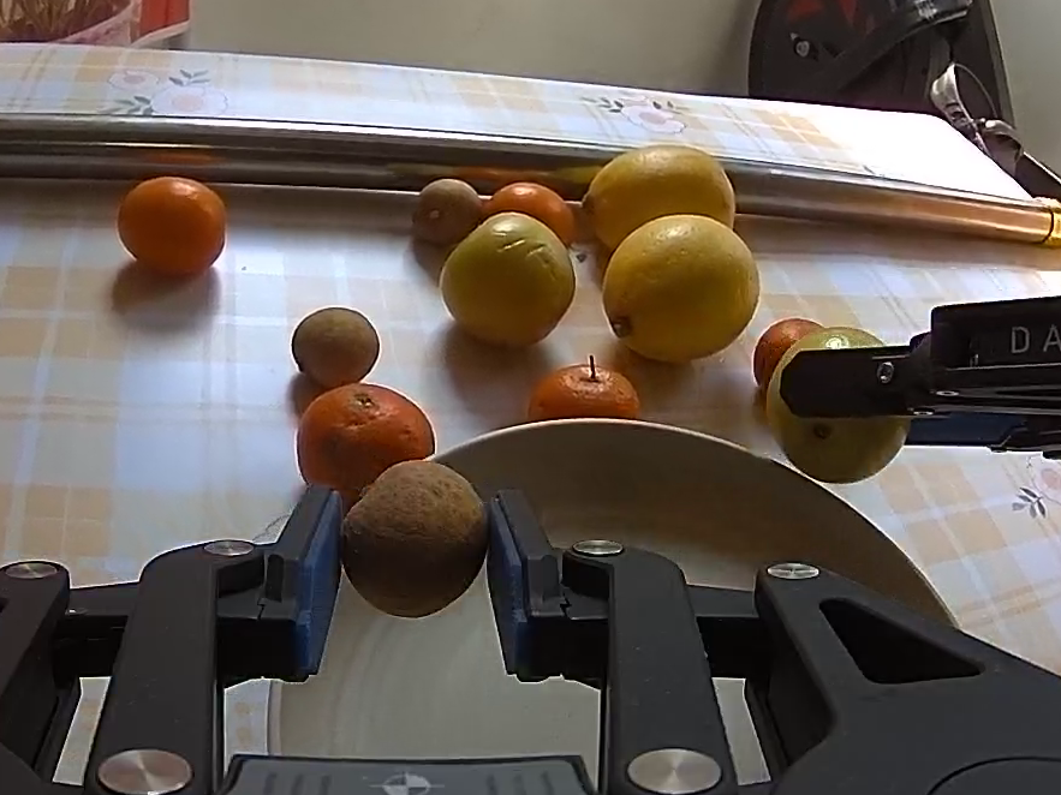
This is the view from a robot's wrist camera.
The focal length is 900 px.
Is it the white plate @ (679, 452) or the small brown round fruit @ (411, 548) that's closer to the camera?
small brown round fruit
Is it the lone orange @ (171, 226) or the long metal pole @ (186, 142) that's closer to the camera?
lone orange
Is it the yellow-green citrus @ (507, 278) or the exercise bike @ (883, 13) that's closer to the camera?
yellow-green citrus
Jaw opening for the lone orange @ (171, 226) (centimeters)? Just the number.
4.0
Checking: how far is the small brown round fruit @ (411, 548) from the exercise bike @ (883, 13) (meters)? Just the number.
1.319
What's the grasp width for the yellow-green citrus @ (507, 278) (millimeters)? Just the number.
47
